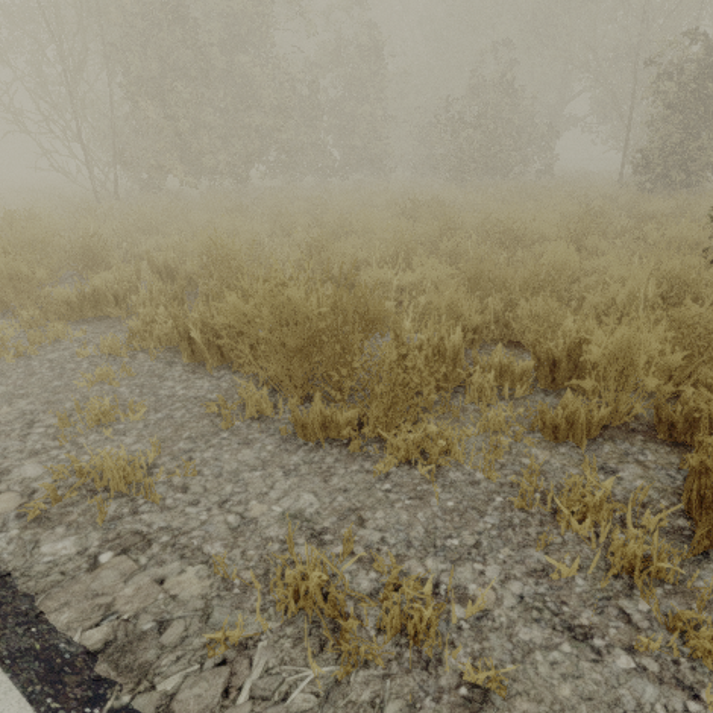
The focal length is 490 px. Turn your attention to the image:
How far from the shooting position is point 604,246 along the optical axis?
6.24 m

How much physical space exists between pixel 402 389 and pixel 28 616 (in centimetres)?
173

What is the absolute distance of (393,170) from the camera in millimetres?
20596

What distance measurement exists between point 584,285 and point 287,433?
371cm

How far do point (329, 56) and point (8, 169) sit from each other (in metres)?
31.6

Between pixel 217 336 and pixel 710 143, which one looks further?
pixel 710 143

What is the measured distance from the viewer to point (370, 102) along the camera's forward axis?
60.9 ft

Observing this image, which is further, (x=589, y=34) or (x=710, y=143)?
(x=589, y=34)

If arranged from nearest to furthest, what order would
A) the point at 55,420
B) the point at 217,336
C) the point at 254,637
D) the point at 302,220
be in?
the point at 254,637 → the point at 55,420 → the point at 217,336 → the point at 302,220

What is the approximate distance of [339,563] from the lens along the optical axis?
1.76 meters

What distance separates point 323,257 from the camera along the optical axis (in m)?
5.51

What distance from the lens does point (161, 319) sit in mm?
4120

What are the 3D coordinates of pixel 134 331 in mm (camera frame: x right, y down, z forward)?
(-1795, -181, 4030)

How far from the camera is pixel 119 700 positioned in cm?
126

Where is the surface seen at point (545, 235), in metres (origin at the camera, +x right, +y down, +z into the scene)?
(2.73, -1.70, 7.09)

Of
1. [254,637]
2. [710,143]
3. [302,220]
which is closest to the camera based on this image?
[254,637]

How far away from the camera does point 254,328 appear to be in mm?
2810

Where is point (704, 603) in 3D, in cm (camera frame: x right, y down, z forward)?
(113, 80, 147)

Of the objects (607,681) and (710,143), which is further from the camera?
(710,143)

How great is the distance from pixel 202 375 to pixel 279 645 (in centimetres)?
230

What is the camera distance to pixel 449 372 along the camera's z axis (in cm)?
309

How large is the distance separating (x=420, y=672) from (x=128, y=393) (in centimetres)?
259
